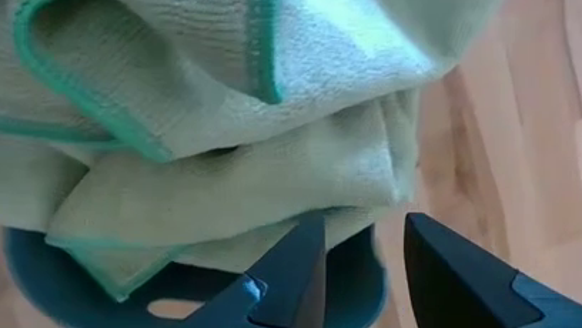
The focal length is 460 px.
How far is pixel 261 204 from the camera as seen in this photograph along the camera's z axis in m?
0.200

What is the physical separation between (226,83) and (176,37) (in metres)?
0.016

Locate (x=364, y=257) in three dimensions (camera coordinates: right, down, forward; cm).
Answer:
(4.2, 5.3, 26.5)

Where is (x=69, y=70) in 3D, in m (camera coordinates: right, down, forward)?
(-0.055, -0.023, 0.121)

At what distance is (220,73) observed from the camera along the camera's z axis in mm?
116

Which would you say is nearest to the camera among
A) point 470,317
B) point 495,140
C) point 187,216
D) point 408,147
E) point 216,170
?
point 470,317

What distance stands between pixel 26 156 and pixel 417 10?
18.8cm

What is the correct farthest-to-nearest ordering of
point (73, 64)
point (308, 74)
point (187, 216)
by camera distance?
point (187, 216) → point (308, 74) → point (73, 64)

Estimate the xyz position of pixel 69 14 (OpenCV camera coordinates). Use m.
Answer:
(-0.057, -0.038, 0.124)

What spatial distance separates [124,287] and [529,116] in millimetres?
314

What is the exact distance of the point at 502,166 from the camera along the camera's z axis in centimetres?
35.9

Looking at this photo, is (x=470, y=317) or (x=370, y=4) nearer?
(x=470, y=317)

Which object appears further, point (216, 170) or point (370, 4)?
point (370, 4)

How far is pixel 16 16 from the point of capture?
0.117 m

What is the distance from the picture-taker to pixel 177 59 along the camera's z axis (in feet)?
0.434

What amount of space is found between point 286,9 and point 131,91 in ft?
0.207

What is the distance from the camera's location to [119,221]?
21.5 cm

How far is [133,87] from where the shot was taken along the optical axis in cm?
12.7

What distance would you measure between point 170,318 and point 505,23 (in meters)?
0.315

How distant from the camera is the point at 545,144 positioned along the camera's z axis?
1.178 ft

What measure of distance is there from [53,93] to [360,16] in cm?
12.0

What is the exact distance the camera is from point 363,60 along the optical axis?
0.176m

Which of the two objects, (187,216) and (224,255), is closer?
(187,216)
